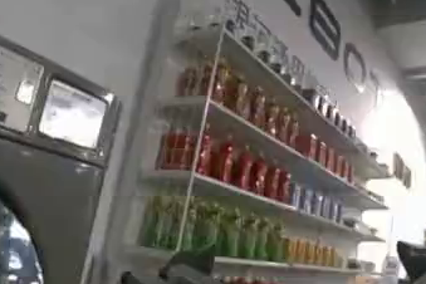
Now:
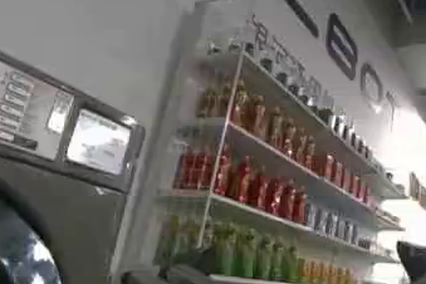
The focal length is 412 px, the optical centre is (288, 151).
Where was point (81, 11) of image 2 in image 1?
out of view
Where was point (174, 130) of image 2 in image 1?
[154, 109]
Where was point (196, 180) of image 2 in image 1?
[178, 160]
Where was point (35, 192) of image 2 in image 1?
[7, 167]
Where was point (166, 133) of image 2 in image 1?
[147, 113]
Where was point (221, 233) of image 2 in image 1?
[205, 212]
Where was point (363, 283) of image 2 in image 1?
[349, 262]
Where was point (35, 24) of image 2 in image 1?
[5, 0]
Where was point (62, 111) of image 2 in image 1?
[31, 81]
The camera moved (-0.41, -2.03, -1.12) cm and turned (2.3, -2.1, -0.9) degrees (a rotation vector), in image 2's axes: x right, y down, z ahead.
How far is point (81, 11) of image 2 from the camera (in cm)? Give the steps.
In image 1: out of view, so can't triangulate
Depth ≈ 162.4 cm
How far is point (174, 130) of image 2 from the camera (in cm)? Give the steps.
In image 1: (154, 109)
Lens distortion: small
Without the rotation = (154, 109) rotated by (-2.3, 2.1, 0.9) degrees = (171, 124)
Disparity in y = 124 - 130 = -6 px, too small to triangulate
Depth ≈ 187.3 cm
